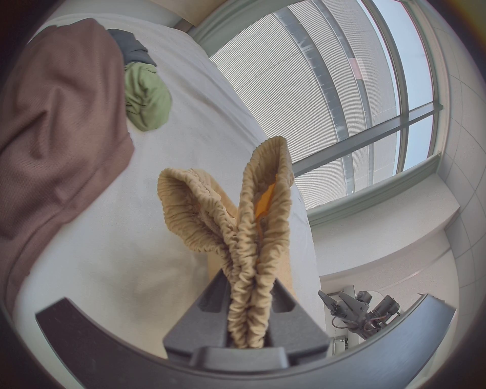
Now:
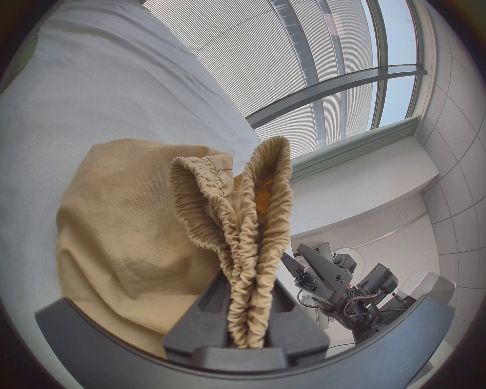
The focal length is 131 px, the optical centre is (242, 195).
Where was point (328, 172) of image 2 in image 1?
[355, 217]
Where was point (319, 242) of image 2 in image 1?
[345, 285]
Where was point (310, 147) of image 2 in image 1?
[339, 194]
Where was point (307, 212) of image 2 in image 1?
[335, 255]
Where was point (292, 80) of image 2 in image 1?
[327, 137]
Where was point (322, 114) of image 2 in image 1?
[351, 165]
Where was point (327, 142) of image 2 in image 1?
[355, 188]
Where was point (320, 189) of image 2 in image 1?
[348, 233]
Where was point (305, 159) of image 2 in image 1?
[335, 205]
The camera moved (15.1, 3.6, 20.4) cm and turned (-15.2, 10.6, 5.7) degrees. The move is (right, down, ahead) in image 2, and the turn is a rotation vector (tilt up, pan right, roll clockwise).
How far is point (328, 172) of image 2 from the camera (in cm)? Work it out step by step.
In image 1: (355, 217)
Lens distortion: too large to triangulate
Depth by eye ≈ 171.2 cm
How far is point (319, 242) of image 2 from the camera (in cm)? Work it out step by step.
In image 1: (345, 285)
Lens distortion: too large to triangulate
Depth by eye ≈ 200.8 cm
